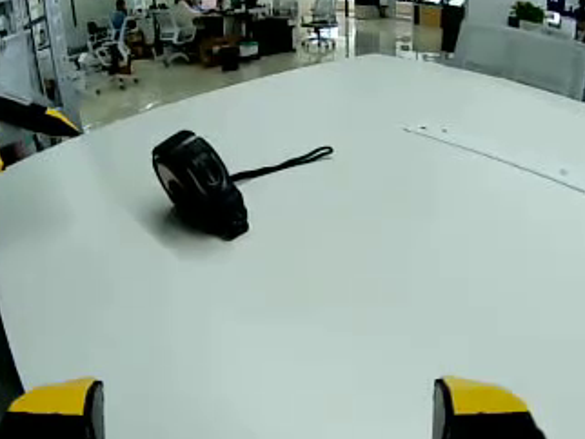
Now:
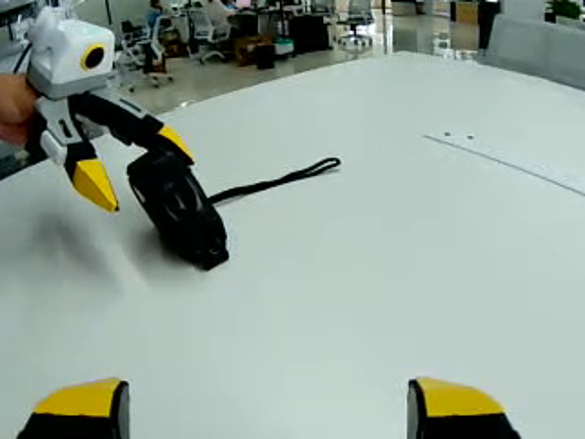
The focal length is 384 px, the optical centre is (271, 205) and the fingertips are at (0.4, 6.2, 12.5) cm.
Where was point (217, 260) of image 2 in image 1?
[240, 232]
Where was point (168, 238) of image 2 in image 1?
[188, 215]
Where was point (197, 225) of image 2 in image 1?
[220, 202]
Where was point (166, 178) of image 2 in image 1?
[196, 155]
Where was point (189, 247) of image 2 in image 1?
[214, 221]
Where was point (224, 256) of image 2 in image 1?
[245, 229]
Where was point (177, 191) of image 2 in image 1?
[208, 167]
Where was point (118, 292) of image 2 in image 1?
[147, 263]
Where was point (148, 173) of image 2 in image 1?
[177, 151]
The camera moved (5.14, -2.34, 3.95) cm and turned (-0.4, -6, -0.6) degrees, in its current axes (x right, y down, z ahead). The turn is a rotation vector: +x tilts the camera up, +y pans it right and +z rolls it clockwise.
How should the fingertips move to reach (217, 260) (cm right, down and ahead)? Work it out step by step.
In image 1: (240, 232)
Lens distortion: small
With the camera's turn undone = (240, 232) rotated by (0.4, 6, 0.6) degrees = (280, 229)
Disparity in x = 280 - 217 = 63 px
Pixels from centre = 280 - 271 = 9 px
Depth = (focal length * move right - pixels from centre * move ahead) / disparity = (384 * 5.14 - 9 * 3.95) / 63 = (1973.76 - 35.55) / 63 = 1938.21 / 63 = 30.8 cm
Right of the camera = (x - centre x) * depth / focal length = (217 - 271) * 30.8 / 384 = -4.3 cm
Down from the camera = (y - centre y) * depth / focal length = (260 - 205) * 30.8 / 384 = 4.4 cm
From the fingertips = (right, down, depth) - fingertips = (-4.3, 4.4, 30.8) - (0.4, 6.2, 12.5) = (-4.7, -1.8, 18.3) cm
Between the fingers? no
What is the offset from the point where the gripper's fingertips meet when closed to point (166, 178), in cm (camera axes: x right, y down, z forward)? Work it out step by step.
In image 1: (196, 155)
Lens distortion: small
With the camera's turn undone = (196, 155) rotated by (0.4, 6, 0.6) degrees = (238, 152)
Disparity in x = 238 - 166 = 72 px
Pixels from centre = 238 - 271 = -33 px
Depth = (focal length * move right - pixels from centre * move ahead) / disparity = (384 * 5.14 - (-33) * 3.95) / 72 = (1973.76 - (-130.35)) / 72 = 2104.11 / 72 = 29.2 cm
Right of the camera ~ -8.3 cm
Down from the camera ~ -2.1 cm
From the fingertips = (right, down, depth) - fingertips = (-8.3, -2.1, 29.2) - (0.4, 6.2, 12.5) = (-8.7, -8.3, 16.7) cm
Between the fingers? no
